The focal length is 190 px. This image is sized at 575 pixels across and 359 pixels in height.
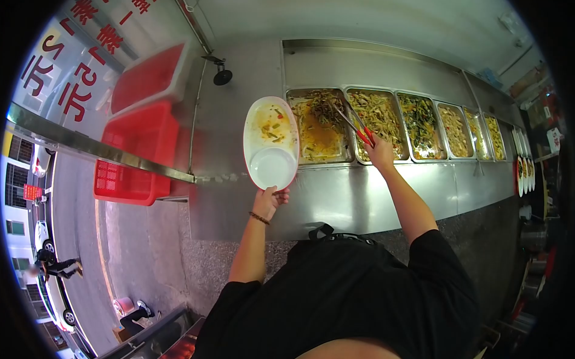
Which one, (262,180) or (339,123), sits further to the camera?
(339,123)

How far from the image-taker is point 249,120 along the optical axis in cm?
61.5

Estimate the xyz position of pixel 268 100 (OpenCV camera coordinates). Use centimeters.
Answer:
(-6.8, -28.8, 63.3)

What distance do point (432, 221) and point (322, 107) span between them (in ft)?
1.93

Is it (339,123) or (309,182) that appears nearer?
(309,182)

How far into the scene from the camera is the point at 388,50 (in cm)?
73.6

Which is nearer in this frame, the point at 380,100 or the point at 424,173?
the point at 424,173

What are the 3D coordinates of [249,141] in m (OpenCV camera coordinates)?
(-0.127, -0.128, 0.607)

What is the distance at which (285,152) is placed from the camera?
1.873ft

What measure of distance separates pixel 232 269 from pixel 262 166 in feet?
1.04

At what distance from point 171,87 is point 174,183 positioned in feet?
1.32

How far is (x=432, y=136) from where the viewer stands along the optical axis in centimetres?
68.4

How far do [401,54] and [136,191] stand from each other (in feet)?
5.21

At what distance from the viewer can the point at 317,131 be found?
2.388 feet

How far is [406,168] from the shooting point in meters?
0.63

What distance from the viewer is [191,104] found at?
725 mm

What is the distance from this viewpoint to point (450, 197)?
0.60 metres

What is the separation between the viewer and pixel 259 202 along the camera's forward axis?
1.715 ft

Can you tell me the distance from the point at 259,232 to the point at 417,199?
43.7 centimetres

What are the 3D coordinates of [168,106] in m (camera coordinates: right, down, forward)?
(-0.465, -0.288, 0.578)

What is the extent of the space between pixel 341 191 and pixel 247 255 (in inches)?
15.00
